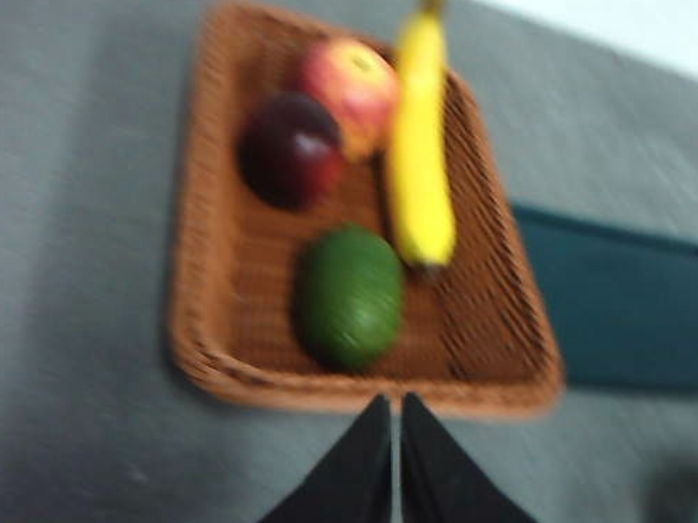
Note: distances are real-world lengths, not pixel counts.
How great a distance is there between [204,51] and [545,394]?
27.1 centimetres

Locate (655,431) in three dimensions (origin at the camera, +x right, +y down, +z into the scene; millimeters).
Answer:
(204, 114, 414)

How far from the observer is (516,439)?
36.9 centimetres

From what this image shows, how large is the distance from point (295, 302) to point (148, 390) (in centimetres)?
9.0

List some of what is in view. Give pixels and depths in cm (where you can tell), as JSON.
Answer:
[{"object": "dark green avocado", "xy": [347, 296], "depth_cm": 31.3}, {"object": "dark red-purple fruit", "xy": [290, 149], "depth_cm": 35.9}, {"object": "brown wicker basket", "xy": [225, 345]}]

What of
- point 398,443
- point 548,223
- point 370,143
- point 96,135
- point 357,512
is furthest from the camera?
point 548,223

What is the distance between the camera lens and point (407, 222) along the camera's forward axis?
38.7cm

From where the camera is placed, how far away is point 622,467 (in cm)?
38.5

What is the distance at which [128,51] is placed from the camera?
449 mm

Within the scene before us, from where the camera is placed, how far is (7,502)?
0.861 ft

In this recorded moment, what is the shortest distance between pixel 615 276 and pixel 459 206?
0.166m

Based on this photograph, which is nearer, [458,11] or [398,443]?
[398,443]

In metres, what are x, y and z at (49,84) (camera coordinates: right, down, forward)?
(-0.181, -0.108, 0.405)

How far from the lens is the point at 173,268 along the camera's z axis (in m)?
0.355

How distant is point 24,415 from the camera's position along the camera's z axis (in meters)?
0.285

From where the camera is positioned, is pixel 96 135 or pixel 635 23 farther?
pixel 635 23

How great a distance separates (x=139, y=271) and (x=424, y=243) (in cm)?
15.9

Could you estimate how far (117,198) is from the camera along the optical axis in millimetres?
370
